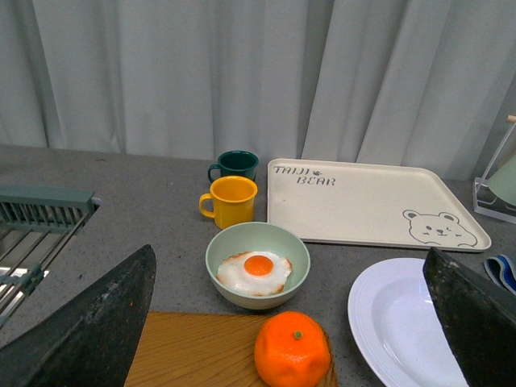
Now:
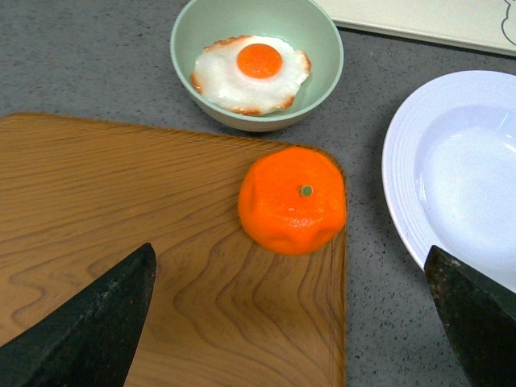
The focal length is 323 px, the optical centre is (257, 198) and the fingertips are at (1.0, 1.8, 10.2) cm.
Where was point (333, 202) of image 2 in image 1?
[317, 342]
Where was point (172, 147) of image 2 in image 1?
[204, 325]
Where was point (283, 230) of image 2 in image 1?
[287, 365]
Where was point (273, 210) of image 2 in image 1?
[279, 350]
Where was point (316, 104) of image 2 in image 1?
[297, 286]
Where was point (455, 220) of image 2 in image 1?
[419, 363]
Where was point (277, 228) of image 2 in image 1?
[283, 364]
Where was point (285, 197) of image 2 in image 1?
[286, 340]
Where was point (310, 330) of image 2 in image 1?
out of view
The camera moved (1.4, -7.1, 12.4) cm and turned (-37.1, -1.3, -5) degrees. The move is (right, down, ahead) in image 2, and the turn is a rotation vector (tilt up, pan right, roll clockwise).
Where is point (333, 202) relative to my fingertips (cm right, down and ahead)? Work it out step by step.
In image 1: (317, 342)
Lens distortion: small
With the camera's turn undone = (317, 342) rotated by (37.1, 1.3, 5) degrees = (318, 128)
Parallax in y = 128 - 202 = -74 px
Pixels from centre = 128 - 198 = -70 px
Depth = (focal length * move down - pixels from centre * move ahead) / parallax = (323 * (-7.1) - (-70) * 12.4) / (-74) = (-2293.3 - (-868)) / (-74) = -1425.3 / (-74) = 19.3 cm
Right of the camera = (x - centre x) * depth / focal length = (333 - 257) * 19.3 / 323 = 4.5 cm
Down from the camera = (y - centre y) * depth / focal length = (202 - 198) * 19.3 / 323 = 0.2 cm
Offset = (right, down, depth) - fingertips = (4.5, 0.2, 19.3) - (1.0, 1.8, 10.2) = (3.5, -1.6, 9.1) cm
If I closed now, would that point be between the fingertips? no
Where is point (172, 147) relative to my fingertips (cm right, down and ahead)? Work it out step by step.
In image 1: (204, 325)
Lens distortion: small
With the camera's turn undone = (204, 325) rotated by (37.1, 1.3, 5) degrees = (212, 103)
Parallax in y = 103 - 147 = -44 px
Pixels from centre = 103 - 198 = -95 px
Depth = (focal length * move down - pixels from centre * move ahead) / parallax = (323 * (-7.1) - (-95) * 12.4) / (-44) = (-2293.3 - (-1178)) / (-44) = -1115.3 / (-44) = 25.3 cm
Right of the camera = (x - centre x) * depth / focal length = (172 - 257) * 25.3 / 323 = -6.7 cm
Down from the camera = (y - centre y) * depth / focal length = (147 - 198) * 25.3 / 323 = -4.0 cm
Offset = (right, down, depth) - fingertips = (-6.7, -4.0, 25.3) - (1.0, 1.8, 10.2) = (-7.7, -5.8, 15.1) cm
If I closed now, would that point be between the fingertips? no
